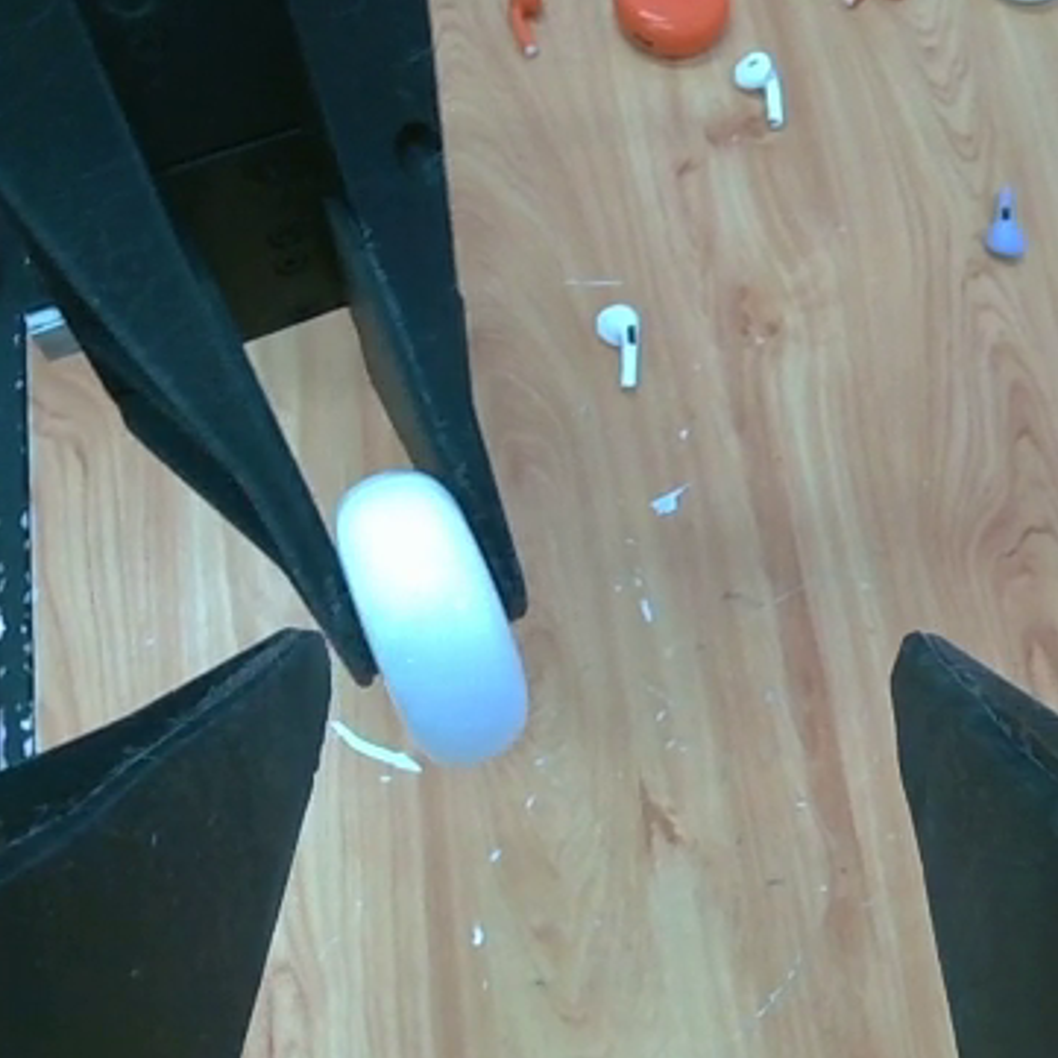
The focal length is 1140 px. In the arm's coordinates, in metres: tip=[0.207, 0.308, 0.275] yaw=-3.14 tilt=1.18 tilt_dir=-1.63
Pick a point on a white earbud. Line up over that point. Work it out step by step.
White earbud: pixel (616, 323)
Where the gripper would land: (521, 794)
Error right in the picture ≈ 0.028 m
Error up in the picture ≈ 0.175 m
Picture right, in the arm's axes = (cos(yaw), sin(yaw)) = (cos(-3.14), sin(-3.14)) = (-1.000, -0.002)
Picture up, in the arm's axes = (-sin(yaw), cos(yaw)) = (0.002, -1.000)
Move = error right × picture right + error up × picture up = 0.028 × (-1.000, -0.002) + 0.175 × (0.002, -1.000) = (-0.028, -0.175) m
Goal = tip + move = (0.207, 0.308) + (-0.028, -0.175) = (0.179, 0.133) m
Length of the move = √((-0.028)² + (-0.175)²) = 0.177 m
Already lined up (within 0.02 m)? 0.177 ≥ 0.02, so no
